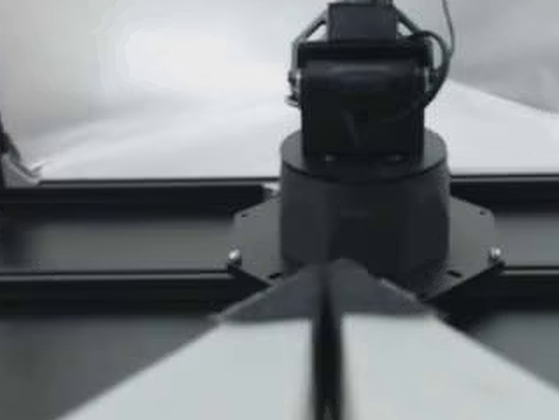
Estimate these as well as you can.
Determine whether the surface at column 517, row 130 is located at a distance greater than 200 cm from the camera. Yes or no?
no
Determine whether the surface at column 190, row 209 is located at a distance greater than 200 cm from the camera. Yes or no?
no
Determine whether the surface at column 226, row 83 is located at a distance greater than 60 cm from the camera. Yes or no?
yes
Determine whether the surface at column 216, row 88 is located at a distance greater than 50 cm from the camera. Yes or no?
yes
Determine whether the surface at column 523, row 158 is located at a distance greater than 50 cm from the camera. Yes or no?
yes
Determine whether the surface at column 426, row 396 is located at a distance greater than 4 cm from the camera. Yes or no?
yes
